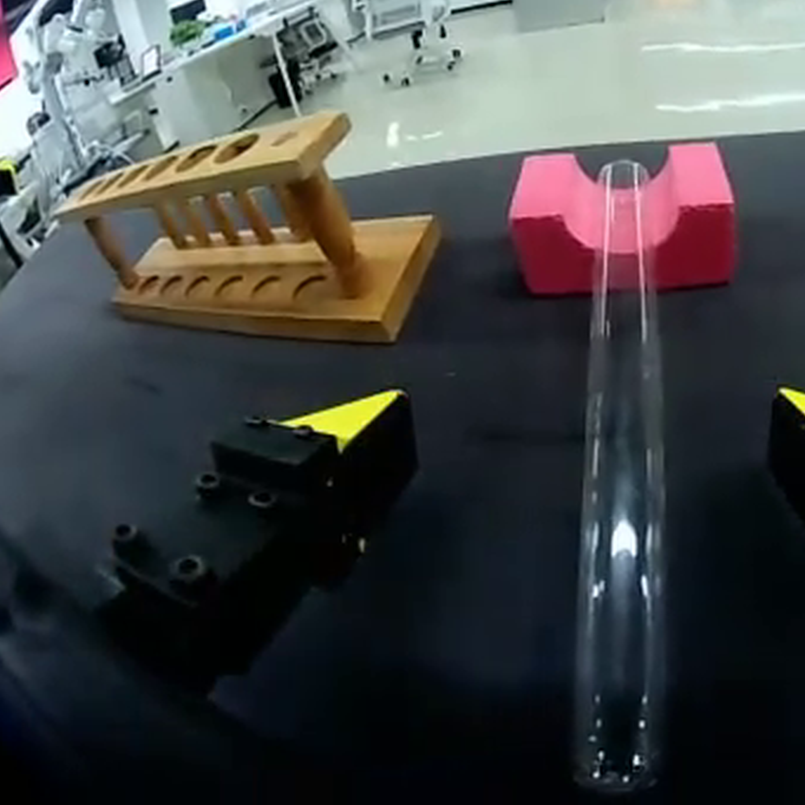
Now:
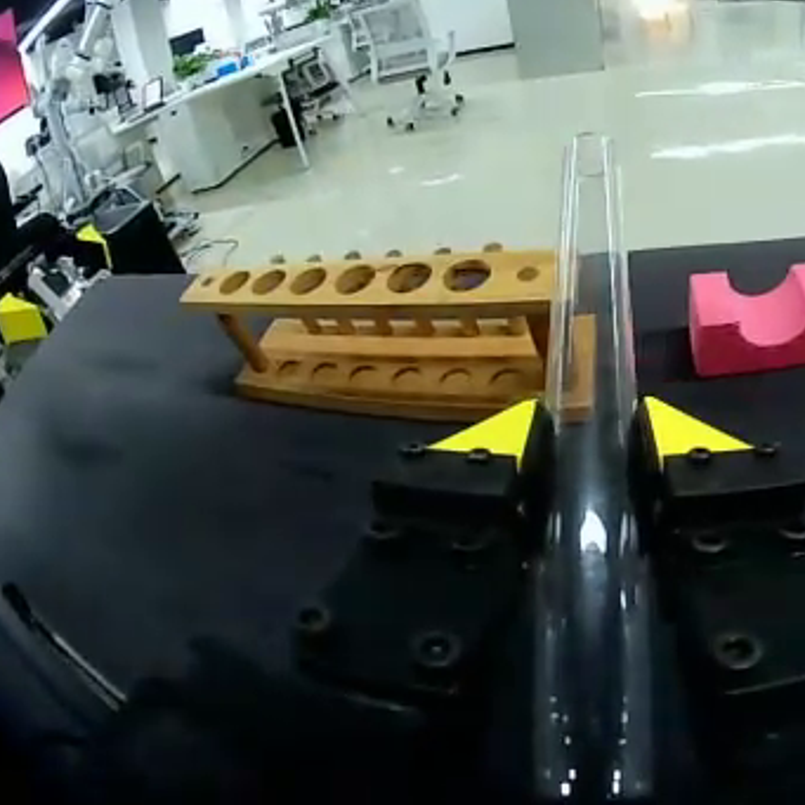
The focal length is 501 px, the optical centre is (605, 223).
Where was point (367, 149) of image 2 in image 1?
[363, 106]
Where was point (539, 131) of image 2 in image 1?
[535, 83]
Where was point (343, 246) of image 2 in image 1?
hidden
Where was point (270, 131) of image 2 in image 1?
[268, 92]
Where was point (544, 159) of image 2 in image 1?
[537, 110]
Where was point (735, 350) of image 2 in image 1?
[567, 256]
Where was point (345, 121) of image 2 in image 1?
[344, 80]
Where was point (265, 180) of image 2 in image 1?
hidden
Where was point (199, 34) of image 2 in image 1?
[200, 2]
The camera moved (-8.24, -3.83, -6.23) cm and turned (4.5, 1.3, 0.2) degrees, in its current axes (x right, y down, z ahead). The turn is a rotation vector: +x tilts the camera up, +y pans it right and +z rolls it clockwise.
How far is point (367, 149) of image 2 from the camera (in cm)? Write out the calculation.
Match in image 1: (363, 106)
Lens distortion: too large to triangulate
Depth: about 292.4 cm
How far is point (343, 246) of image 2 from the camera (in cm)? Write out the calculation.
Match in image 1: hidden, so can't triangulate
Depth: about 195.2 cm
